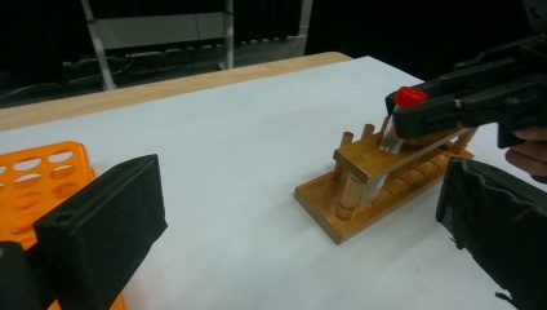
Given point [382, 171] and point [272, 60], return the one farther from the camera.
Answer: Looks like point [272, 60].
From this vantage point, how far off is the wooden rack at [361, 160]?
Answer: 0.209m or so.
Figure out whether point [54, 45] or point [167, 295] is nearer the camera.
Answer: Closer: point [167, 295]
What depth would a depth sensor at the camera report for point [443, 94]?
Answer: Depth: 0.224m.
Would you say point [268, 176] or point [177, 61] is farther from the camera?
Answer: That's point [177, 61].
